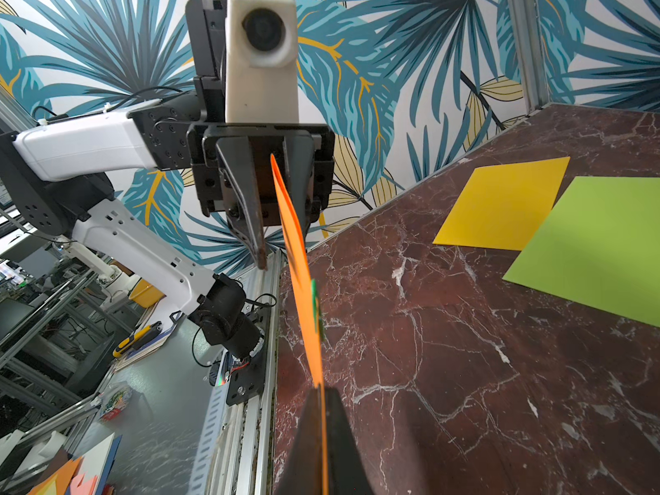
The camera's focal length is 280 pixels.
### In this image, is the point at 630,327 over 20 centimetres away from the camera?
Yes.

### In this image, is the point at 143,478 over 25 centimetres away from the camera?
Yes.

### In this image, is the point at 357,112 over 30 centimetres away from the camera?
Yes.

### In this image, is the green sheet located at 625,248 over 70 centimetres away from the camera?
No.

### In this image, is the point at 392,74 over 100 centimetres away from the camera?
No.

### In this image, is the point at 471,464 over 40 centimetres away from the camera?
No.

